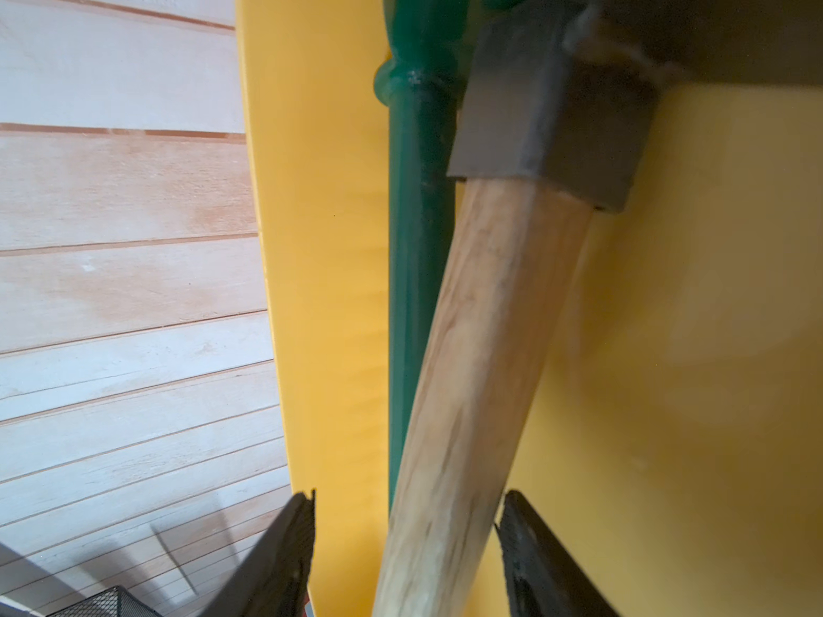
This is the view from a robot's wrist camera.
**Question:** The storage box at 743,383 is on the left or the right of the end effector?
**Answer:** right

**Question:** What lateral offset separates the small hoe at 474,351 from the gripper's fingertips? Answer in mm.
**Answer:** 13 to the right

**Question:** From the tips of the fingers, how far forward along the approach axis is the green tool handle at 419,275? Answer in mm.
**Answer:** 41

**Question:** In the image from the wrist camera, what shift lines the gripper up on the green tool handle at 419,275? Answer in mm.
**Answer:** 2 to the right and 48 up

